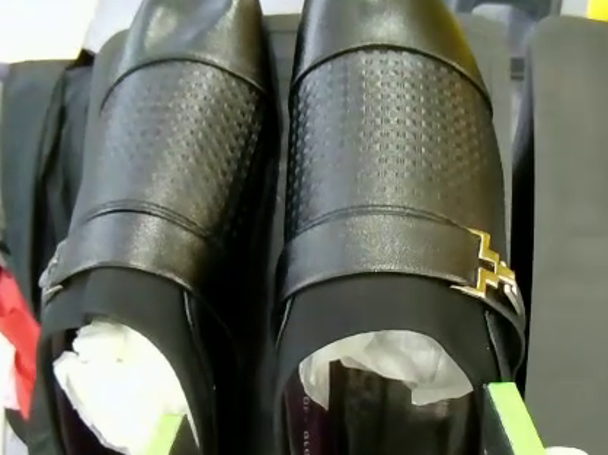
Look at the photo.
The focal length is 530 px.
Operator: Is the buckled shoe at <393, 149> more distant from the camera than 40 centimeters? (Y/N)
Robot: N
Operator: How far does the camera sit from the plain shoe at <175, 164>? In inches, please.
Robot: 7.2 inches
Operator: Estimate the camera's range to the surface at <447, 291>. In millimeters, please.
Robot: 147 millimeters
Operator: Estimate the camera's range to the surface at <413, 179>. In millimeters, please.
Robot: 165 millimeters
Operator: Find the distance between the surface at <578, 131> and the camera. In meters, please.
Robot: 0.225 meters
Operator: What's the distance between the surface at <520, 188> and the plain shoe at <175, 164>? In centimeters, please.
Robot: 15.7 centimeters
